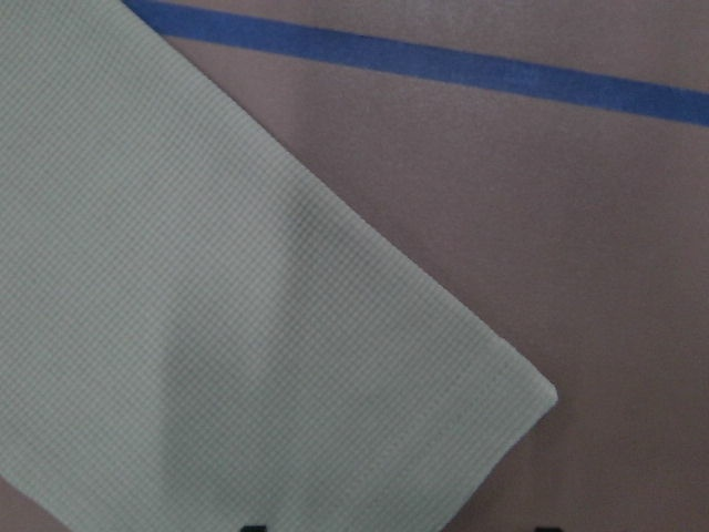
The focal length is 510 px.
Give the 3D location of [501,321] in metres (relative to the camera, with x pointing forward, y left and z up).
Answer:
(0.154, -0.044, -0.017)

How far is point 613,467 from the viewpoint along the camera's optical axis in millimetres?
152

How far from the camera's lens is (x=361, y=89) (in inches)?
6.14

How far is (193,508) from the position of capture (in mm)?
155

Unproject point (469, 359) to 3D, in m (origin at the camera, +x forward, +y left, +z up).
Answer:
(0.154, -0.034, -0.029)

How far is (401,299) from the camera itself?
0.506ft

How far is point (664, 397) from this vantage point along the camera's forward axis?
15.2cm

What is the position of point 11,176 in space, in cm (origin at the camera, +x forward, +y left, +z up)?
(15.8, 10.6, 2.7)

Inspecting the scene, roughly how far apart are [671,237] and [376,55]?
10.4 centimetres

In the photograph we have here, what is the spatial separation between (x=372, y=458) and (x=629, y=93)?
0.134 metres

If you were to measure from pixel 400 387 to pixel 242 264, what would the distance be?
0.199ft

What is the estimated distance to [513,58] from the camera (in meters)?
0.155

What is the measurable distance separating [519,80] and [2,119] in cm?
15.9

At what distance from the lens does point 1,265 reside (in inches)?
6.18

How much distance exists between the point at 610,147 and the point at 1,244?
18.8 cm

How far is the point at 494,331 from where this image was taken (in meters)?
0.154

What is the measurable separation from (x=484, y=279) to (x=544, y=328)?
0.075ft

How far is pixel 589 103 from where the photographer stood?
0.506ft
